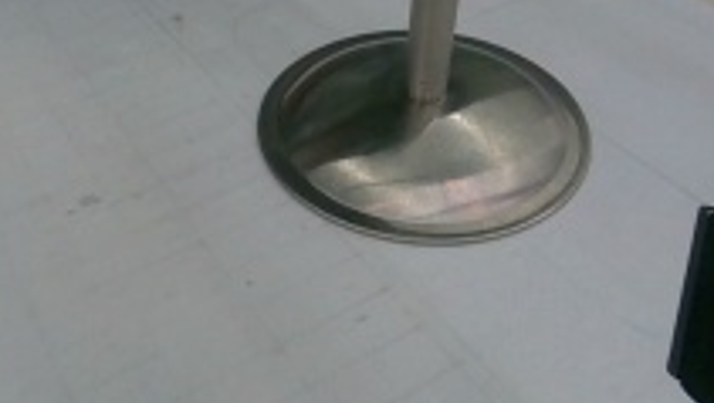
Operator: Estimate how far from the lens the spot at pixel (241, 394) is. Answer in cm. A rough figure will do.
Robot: 24 cm
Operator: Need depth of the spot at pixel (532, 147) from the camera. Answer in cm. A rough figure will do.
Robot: 33 cm
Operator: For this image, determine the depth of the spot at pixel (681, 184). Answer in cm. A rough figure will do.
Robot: 32 cm
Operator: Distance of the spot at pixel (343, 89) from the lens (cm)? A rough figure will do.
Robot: 35 cm
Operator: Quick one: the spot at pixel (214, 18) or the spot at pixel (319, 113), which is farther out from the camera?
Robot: The spot at pixel (214, 18)
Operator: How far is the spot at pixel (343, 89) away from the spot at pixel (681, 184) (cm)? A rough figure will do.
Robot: 15 cm
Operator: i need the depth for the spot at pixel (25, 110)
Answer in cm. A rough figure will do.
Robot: 34 cm
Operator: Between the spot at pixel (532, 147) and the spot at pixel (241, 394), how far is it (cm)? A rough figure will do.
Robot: 17 cm
